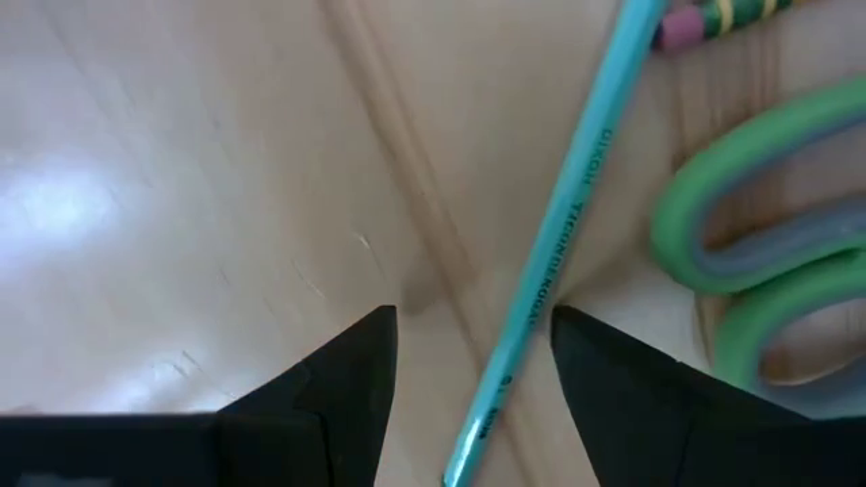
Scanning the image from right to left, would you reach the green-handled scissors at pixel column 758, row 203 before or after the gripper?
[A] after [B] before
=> B
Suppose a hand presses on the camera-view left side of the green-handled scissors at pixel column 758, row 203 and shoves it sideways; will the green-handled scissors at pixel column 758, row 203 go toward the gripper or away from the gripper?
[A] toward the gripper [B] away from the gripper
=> B
